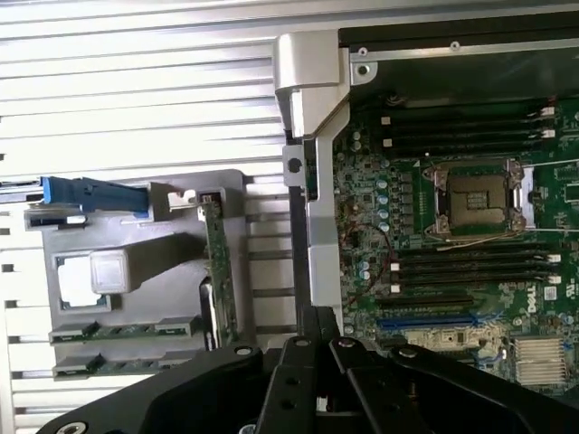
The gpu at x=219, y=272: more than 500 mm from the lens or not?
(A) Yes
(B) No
B
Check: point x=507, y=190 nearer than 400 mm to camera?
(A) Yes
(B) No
A
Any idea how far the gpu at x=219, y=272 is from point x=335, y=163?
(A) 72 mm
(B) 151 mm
B
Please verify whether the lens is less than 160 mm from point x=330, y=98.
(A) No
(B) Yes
A
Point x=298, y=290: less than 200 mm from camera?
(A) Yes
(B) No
B
